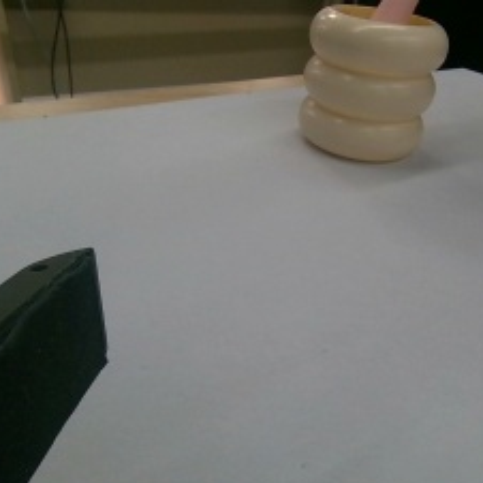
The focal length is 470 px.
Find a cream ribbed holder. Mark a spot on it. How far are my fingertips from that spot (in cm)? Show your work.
Where the fingertips would meet: pixel (323, 265), depth ~ 11.2 cm
Cream ribbed holder: pixel (368, 71), depth ~ 32.4 cm
Forward = object depth - fingertip depth = 32.4 - 11.2 = 21.2 cm
Right of the fingertips ~ 5.1 cm
Down from the fingertips ~ -13.2 cm
Straight-line distance = sqrt(forward**2 + right**2 + down**2) = sqrt(21.2**2 + 5.1**2 + (-13.2)**2) = 25.5 cm
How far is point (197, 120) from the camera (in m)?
0.405
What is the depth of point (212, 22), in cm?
153.7
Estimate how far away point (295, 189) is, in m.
0.320
